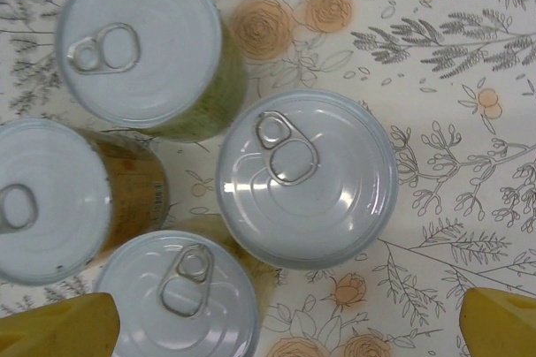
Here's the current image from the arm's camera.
Input: Say someone nudges the pale pull-tab lid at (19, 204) straight toward the middle of the picture. Would it slide right or left?
Output: right
Input: If the camera image were accidentally flipped horizontally once, which side of the gripper would the pale pull-tab lid be on, left or right?
Output: right
